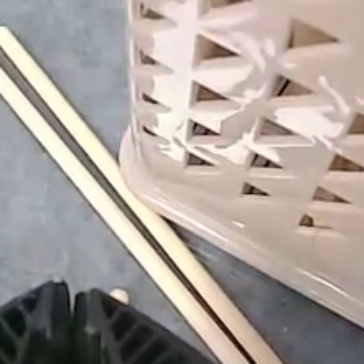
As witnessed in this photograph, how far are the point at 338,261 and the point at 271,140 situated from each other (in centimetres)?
4.4

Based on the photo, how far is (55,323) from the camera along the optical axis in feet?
0.390

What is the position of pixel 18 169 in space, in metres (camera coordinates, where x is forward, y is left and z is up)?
(0.224, 0.050, 0.004)

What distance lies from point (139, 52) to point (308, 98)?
0.041 m

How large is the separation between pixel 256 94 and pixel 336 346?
0.292ft

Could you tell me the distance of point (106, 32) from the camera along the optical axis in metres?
0.243

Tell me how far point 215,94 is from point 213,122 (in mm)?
11

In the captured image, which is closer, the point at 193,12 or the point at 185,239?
the point at 193,12

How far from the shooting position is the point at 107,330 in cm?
11.7

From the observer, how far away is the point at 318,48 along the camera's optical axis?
12.5 cm

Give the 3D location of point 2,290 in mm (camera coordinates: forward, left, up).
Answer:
(208, 51, -31)

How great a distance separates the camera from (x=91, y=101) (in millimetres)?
233

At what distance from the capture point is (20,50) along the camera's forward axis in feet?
0.788

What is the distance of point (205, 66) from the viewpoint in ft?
0.489

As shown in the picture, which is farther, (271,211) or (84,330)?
(271,211)

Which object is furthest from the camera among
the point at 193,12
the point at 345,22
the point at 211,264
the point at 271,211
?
the point at 211,264

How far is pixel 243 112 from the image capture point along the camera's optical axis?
155 mm
